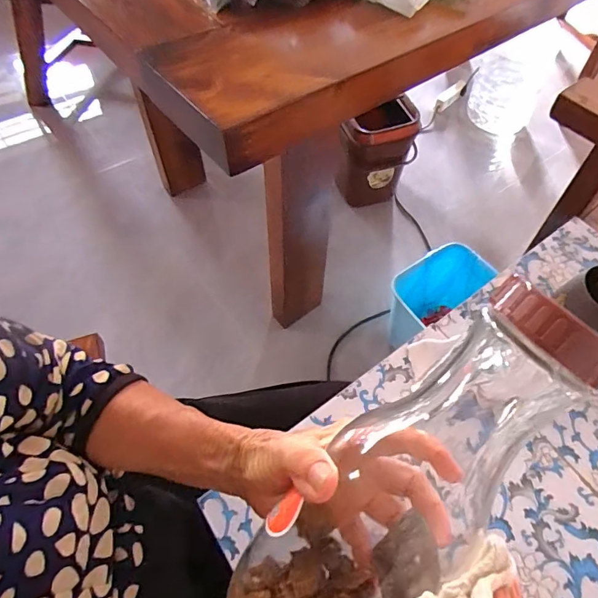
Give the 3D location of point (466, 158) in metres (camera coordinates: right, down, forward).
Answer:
(0.636, -0.535, 1.613)

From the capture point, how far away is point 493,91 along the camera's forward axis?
58.50 inches

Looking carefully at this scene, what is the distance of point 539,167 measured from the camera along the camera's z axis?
5.281 feet

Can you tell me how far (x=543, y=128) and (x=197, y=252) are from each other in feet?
4.25

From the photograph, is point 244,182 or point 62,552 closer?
point 62,552

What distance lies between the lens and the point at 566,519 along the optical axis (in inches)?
16.79

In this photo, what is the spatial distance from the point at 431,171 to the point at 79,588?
1.35 metres

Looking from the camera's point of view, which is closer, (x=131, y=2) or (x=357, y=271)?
(x=131, y=2)

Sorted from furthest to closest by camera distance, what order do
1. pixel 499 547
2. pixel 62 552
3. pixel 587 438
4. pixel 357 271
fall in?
pixel 357 271 > pixel 587 438 > pixel 62 552 > pixel 499 547

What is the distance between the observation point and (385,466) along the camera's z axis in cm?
32.2

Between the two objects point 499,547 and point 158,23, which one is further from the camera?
point 158,23

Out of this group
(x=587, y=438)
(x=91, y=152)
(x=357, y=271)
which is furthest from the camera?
(x=91, y=152)

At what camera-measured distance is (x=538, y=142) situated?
61.46 inches

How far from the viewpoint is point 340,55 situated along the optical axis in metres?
0.63

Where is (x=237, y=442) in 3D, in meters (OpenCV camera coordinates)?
(-0.039, 0.092, 0.330)

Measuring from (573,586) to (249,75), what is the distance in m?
0.58

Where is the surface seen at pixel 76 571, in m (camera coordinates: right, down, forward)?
(-0.136, 0.165, 0.328)

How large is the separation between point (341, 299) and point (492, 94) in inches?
39.03

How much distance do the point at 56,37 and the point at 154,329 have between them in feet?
3.81

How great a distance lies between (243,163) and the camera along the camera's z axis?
49.6cm

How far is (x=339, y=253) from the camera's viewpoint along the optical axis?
52.48 inches

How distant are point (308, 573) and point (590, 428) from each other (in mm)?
331

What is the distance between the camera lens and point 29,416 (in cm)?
33.8
